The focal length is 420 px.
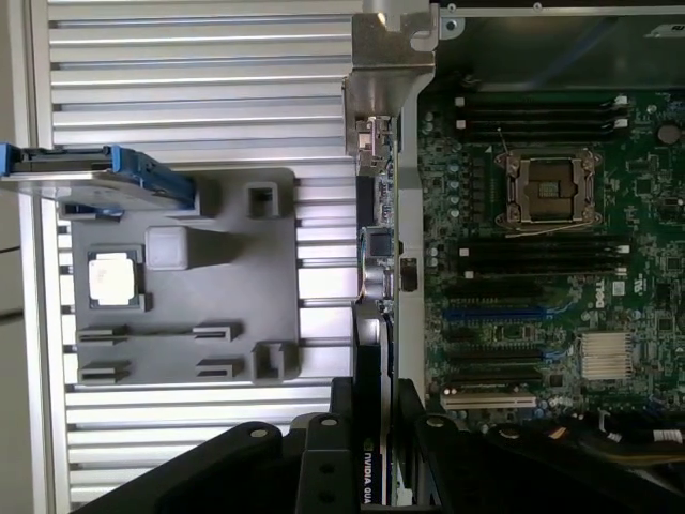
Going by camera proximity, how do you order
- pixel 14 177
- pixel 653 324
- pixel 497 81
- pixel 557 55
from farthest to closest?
pixel 653 324, pixel 497 81, pixel 557 55, pixel 14 177

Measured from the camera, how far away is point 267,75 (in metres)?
0.410

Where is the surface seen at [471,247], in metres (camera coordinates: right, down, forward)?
(0.118, -0.013, 0.390)

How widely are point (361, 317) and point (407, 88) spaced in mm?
82

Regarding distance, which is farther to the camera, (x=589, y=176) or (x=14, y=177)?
(x=589, y=176)

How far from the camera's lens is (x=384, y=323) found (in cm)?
15.0

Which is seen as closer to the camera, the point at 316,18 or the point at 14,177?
the point at 14,177

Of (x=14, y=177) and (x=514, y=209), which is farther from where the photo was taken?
(x=514, y=209)

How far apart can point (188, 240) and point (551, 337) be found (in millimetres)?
335

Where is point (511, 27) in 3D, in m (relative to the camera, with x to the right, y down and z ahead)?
(0.104, -0.145, 0.259)

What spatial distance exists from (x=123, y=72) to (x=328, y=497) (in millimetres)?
455

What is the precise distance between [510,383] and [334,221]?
0.228 m

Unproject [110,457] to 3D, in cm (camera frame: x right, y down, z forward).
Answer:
(-23.6, 19.9, 42.4)

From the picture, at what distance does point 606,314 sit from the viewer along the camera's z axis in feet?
1.313

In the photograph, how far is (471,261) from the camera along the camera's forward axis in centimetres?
38.9

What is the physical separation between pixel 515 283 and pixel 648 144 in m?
0.182

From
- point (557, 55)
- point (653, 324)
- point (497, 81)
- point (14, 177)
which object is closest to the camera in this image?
point (14, 177)

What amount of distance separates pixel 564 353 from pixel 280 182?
0.317 meters

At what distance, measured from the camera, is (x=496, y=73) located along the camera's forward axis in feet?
1.170

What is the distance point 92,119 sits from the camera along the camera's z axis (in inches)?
16.17

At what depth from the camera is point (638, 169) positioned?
1.295 feet

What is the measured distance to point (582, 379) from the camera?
15.80 inches

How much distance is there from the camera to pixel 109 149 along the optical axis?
0.848 feet
